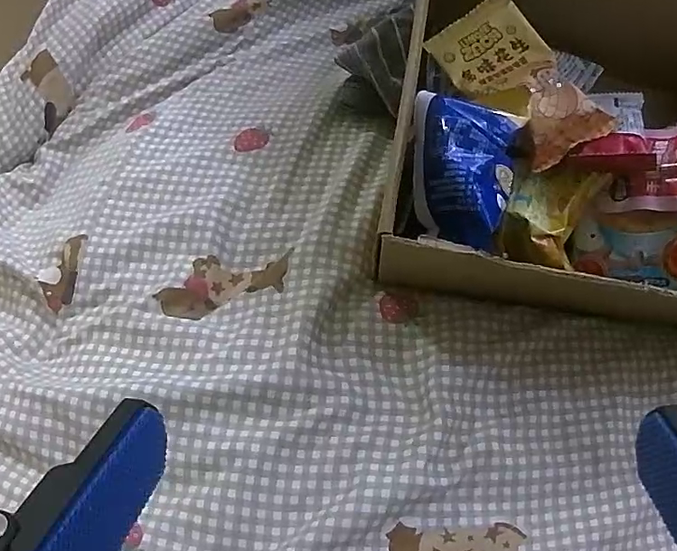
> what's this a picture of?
it's a view past a gripper's blue fingers of a cardboard box of wrapped packets resting on a gray and white checkered cloth.
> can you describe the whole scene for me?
an open cardboard box full of colorful snack-style packets sits at the upper right on a rumpled checkered cloth. the cloth is printed with brown dogs and red strawberries. two blue gripper fingers poke in from the lower left and right edges.
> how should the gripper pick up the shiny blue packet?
pinch it gently so it doesn't get crushed
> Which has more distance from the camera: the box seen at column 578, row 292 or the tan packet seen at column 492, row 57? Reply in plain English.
Comparing the box seen at column 578, row 292 and the tan packet seen at column 492, row 57, the more distant object is the tan packet.
